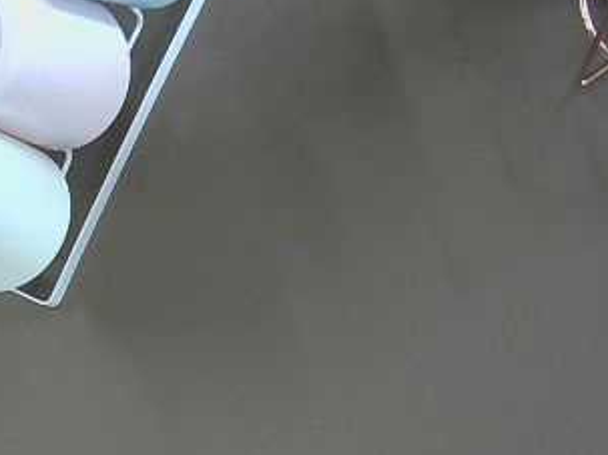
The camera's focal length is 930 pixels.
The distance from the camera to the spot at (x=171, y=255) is 529 mm.
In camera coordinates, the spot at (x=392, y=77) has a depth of 535 mm.
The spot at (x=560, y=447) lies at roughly 490 mm from the camera.
